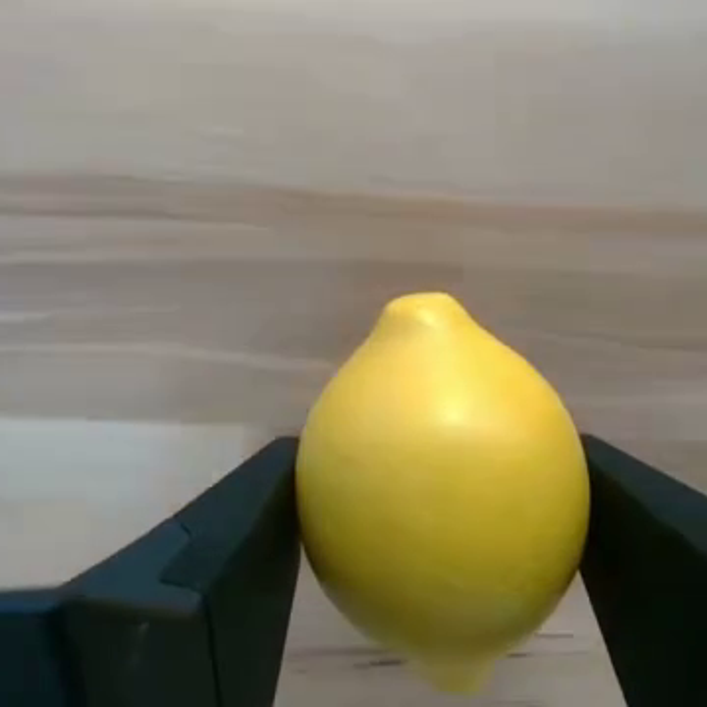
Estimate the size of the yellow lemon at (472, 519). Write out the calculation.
True size ≈ 4.3 cm
Edges: (323, 391), (561, 596)
Size in the image = √((561 - 323)² + (596 - 391)²) = 314 px
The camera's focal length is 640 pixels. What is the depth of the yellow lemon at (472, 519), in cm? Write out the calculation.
Distance from the camera = focal length · true size / size in the image = 640 · 4.3 / 314 = 8.8 cm
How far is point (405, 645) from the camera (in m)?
0.09
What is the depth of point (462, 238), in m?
0.14
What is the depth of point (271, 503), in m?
0.08
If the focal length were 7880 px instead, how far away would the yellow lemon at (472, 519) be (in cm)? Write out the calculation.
Distance from the camera = focal length · true size / size in the image = 7880 · 4.3 / 314 = 107.9 cm
